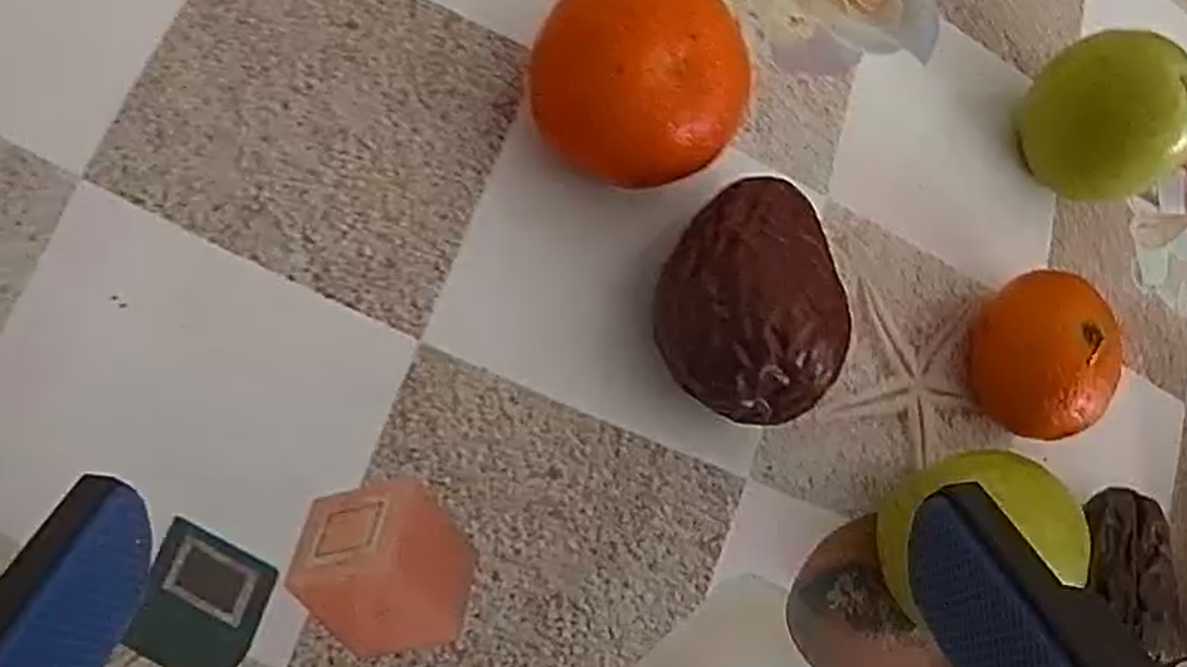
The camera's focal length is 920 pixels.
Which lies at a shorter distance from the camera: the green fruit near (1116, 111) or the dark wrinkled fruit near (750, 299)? The dark wrinkled fruit.
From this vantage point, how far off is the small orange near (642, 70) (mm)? ~147mm.
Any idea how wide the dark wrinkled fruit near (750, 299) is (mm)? ~33mm.
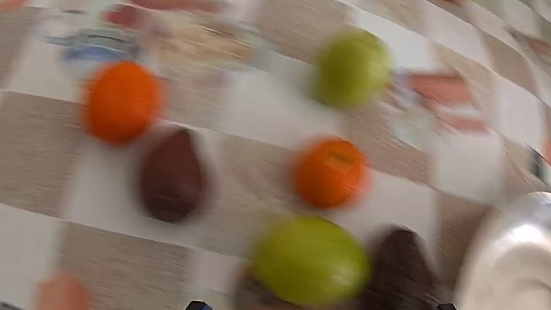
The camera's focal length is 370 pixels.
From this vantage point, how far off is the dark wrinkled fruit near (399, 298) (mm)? ~159mm.
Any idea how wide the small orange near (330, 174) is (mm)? ~36mm.
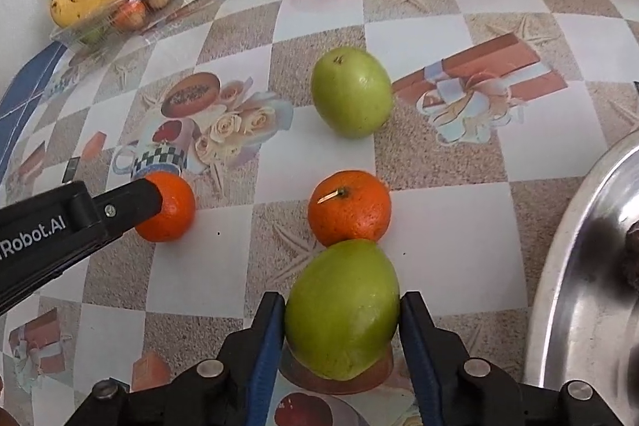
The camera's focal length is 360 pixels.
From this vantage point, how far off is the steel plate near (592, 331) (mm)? ~122mm.
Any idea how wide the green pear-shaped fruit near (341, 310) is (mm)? ~46mm.
